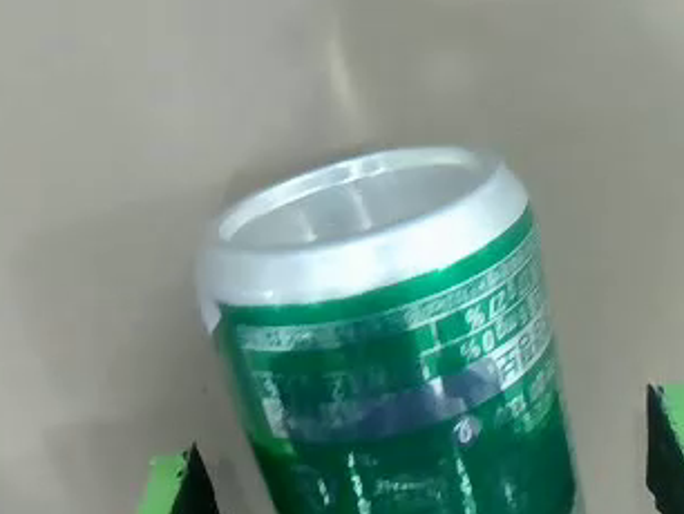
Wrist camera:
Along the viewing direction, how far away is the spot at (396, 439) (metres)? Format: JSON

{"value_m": 0.116}

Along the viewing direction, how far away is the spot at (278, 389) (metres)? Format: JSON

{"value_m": 0.123}

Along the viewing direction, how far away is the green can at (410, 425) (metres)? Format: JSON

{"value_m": 0.116}

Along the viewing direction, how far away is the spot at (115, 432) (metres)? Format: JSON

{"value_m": 0.168}

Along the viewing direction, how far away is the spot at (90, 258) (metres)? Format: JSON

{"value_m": 0.155}

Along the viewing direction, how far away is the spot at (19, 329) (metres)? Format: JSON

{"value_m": 0.159}

